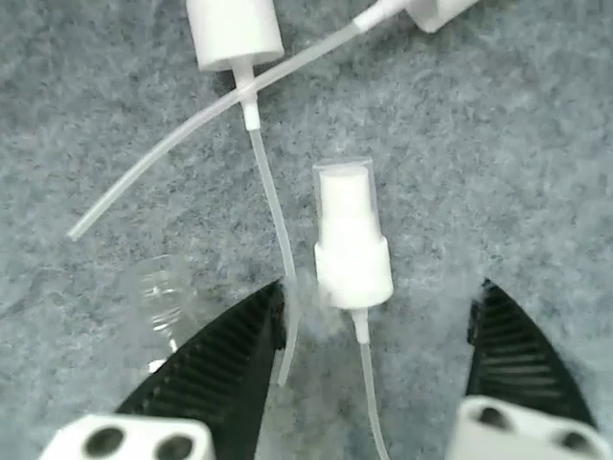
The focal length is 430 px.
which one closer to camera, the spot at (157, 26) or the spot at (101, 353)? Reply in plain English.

Checking the spot at (157, 26) against the spot at (101, 353), the one with less depth is the spot at (157, 26).

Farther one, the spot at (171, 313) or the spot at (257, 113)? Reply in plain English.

Checking the spot at (171, 313) against the spot at (257, 113), the farther from the camera turns out to be the spot at (171, 313).

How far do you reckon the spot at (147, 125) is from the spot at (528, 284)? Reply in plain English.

From the spot at (147, 125) to the spot at (528, 284) it is 0.136 m.

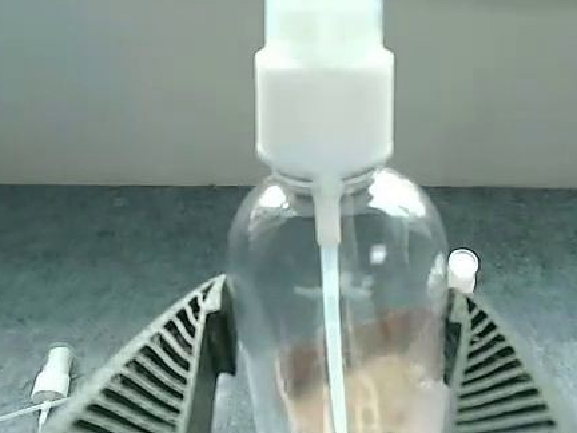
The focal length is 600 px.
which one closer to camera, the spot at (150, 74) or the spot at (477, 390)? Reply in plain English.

Checking the spot at (150, 74) against the spot at (477, 390), the one with less depth is the spot at (477, 390).

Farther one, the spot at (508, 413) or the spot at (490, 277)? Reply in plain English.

Checking the spot at (508, 413) against the spot at (490, 277), the farther from the camera turns out to be the spot at (490, 277).

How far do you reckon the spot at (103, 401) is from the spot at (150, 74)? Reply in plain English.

From the spot at (103, 401) to the spot at (150, 74) it is 0.453 m.

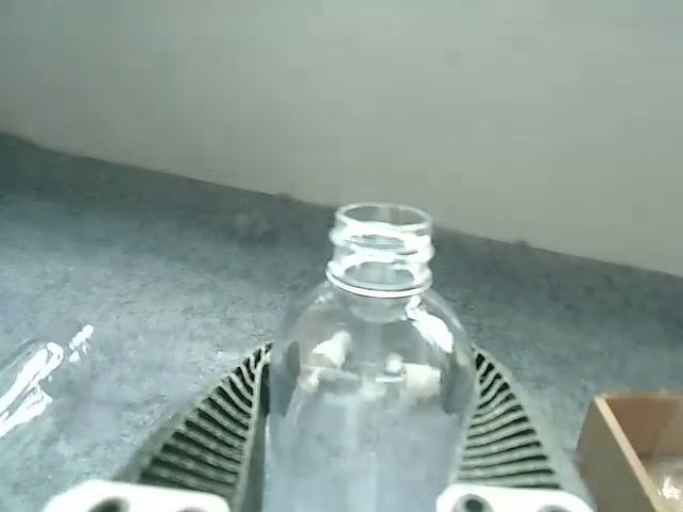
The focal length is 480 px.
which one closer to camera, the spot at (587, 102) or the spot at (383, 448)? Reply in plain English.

Checking the spot at (587, 102) against the spot at (383, 448), the one with less depth is the spot at (383, 448).

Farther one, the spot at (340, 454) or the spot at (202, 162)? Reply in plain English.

Checking the spot at (340, 454) against the spot at (202, 162), the farther from the camera turns out to be the spot at (202, 162).

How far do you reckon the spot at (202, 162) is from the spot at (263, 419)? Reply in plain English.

From the spot at (202, 162) to the spot at (263, 419) it is 0.499 m.

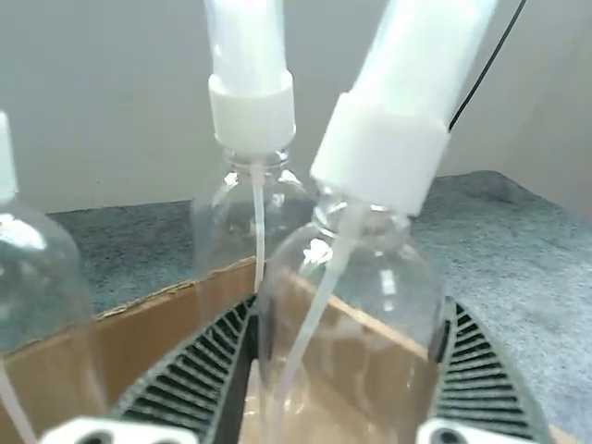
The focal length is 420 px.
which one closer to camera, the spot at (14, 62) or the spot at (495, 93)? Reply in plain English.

Checking the spot at (14, 62) against the spot at (495, 93), the one with less depth is the spot at (14, 62).

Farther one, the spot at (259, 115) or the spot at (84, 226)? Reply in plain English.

Checking the spot at (259, 115) against the spot at (84, 226), the farther from the camera turns out to be the spot at (84, 226).

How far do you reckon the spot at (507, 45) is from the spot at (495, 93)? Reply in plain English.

From the spot at (507, 45) to the spot at (495, 93) it is 0.045 m.

